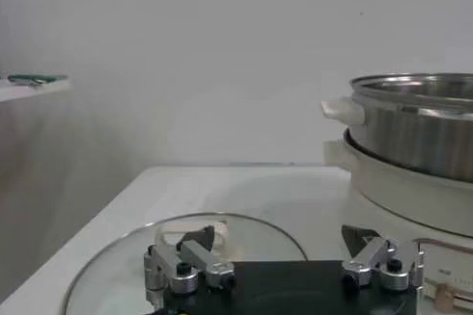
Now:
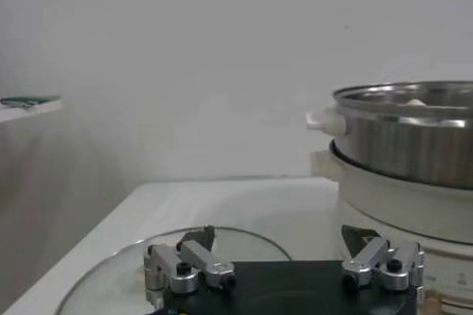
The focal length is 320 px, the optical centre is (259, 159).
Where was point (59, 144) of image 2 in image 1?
[65, 125]
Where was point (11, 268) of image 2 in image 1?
[15, 246]
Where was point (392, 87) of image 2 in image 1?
[410, 77]
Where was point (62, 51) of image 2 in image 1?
[69, 29]
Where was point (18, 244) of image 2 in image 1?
[23, 222]
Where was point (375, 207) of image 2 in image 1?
[390, 199]
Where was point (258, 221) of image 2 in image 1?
[266, 208]
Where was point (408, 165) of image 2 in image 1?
[426, 157]
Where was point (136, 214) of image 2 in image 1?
[143, 197]
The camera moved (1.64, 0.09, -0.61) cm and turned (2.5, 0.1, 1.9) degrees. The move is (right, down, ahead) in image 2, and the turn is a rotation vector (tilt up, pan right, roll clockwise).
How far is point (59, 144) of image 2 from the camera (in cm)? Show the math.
Same point in image 1: (65, 125)
Lens distortion: small
With the camera's turn undone = (65, 125) rotated by (-2.5, -0.1, -1.9) degrees = (64, 145)
Shift in x = 64 - 59 = 5 px, too small to triangulate
Depth ≈ 76.8 cm
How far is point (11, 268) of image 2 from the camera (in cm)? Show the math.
Same point in image 1: (15, 246)
Lens distortion: small
With the camera's turn undone = (15, 246) rotated by (-2.5, -0.1, -1.9) degrees = (14, 270)
Shift in x = 14 - 11 = 3 px, too small to triangulate
Depth ≈ 89.6 cm
